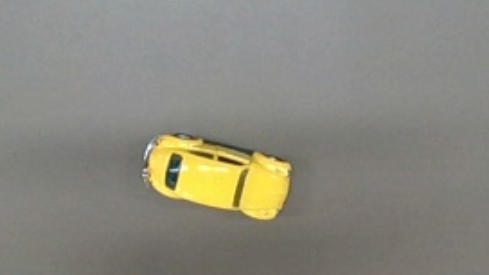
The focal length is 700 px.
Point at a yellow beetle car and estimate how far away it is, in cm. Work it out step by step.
Position in the image: (205, 173)
Endpoints: (145, 157), (288, 192)
Size in the image = √((288 - 145)² + (192 - 157)²) = 147 px
True size ≈ 10.8 cm
Distance = focal length × true size / size in the image = 700 × 10.8 / 147 = 51.4 cm
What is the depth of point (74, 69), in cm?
51.4
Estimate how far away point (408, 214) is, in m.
0.540
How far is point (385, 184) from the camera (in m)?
0.535
